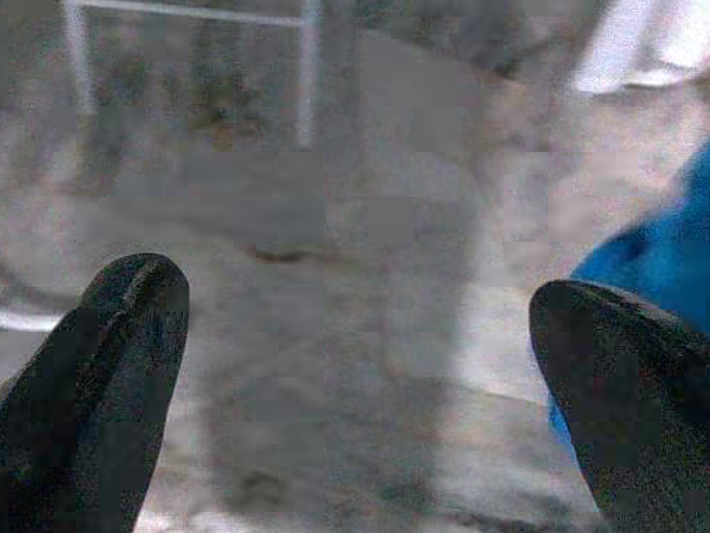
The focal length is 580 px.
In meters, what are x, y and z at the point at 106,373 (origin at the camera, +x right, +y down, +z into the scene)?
(-0.028, 0.012, 0.064)

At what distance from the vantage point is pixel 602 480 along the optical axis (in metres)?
0.082

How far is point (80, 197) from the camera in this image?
34.64 inches

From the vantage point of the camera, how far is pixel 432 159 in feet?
2.938

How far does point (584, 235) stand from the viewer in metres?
0.825

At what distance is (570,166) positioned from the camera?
876 mm

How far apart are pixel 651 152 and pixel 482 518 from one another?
589mm

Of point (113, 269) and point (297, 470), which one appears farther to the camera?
point (297, 470)

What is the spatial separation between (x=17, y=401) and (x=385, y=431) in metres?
0.676

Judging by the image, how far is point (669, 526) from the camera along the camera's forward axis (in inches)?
2.65

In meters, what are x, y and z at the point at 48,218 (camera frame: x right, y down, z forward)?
(-0.473, -0.074, 0.864)

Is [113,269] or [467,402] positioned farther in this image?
[467,402]

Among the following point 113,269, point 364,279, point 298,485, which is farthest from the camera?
point 364,279

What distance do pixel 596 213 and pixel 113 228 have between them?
71.2cm

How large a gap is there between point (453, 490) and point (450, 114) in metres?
0.570

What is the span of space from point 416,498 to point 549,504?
0.148m

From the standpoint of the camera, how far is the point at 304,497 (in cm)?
66.7

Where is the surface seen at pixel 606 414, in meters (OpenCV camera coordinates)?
(0.035, 0.021, 0.081)

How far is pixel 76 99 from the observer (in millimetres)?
986

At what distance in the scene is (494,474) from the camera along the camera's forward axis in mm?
676

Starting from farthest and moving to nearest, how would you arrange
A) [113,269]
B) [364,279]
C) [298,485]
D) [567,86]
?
1. [567,86]
2. [364,279]
3. [298,485]
4. [113,269]

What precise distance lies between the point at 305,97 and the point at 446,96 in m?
0.241

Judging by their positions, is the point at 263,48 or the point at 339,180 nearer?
the point at 339,180
